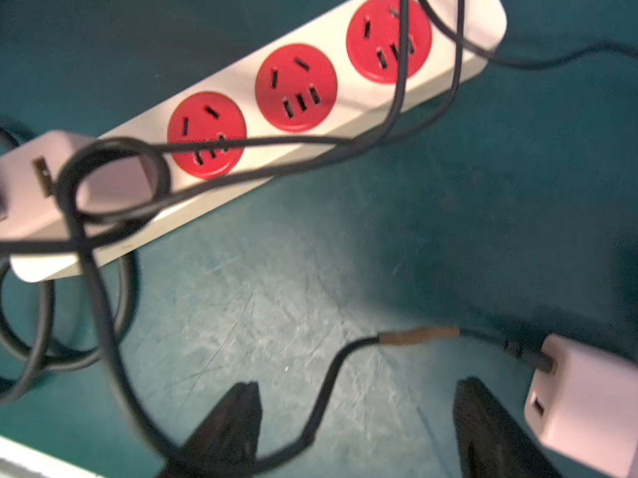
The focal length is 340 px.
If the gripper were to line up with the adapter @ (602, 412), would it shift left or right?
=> right
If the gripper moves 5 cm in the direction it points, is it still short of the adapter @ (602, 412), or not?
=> No.
